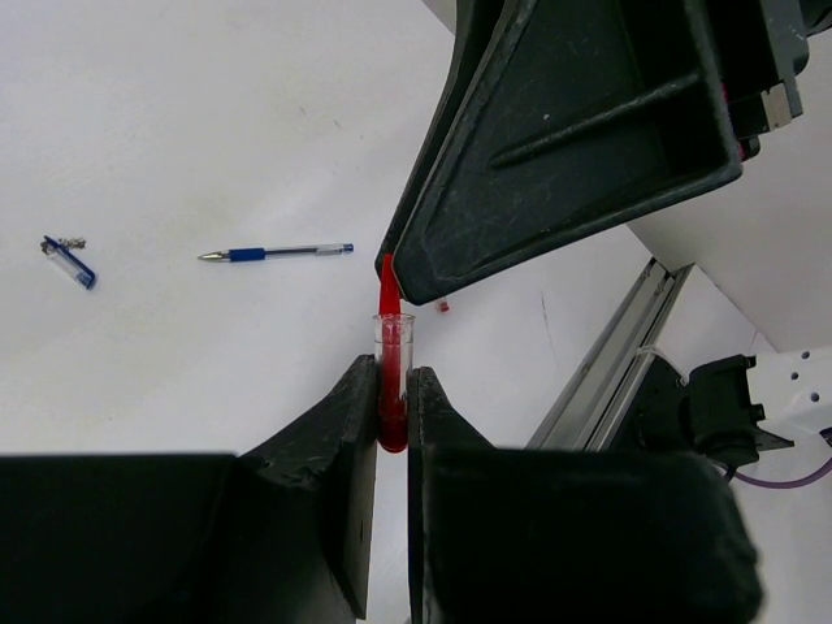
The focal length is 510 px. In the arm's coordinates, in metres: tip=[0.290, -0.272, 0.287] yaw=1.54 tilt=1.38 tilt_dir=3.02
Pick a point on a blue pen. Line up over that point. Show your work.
Blue pen: pixel (276, 252)
Where the gripper would land: (247, 494)
Error right in the image: about -0.009 m (as if seen from straight overhead; perspective puts the point's pixel right of the landing spot)
Error up in the image: about 0.201 m
Image right, in the arm's axes = (cos(yaw), sin(yaw)) = (cos(1.54), sin(1.54)) = (0.031, 1.000)
Image up, in the arm's axes = (-sin(yaw), cos(yaw)) = (-1.000, 0.031)
Move = error right * image right + error up * image up = -0.009 * (0.031, 1.000) + 0.201 * (-1.000, 0.031) = (-0.201, -0.003) m
New position = tip + move = (0.290, -0.272) + (-0.201, -0.003) = (0.089, -0.275) m
Distance to move = sqrt((-0.201)^2 + (-0.003)^2) = 0.201 m
Lined up to begin with (within 0.02 m)? 0.201 >= 0.02, so no
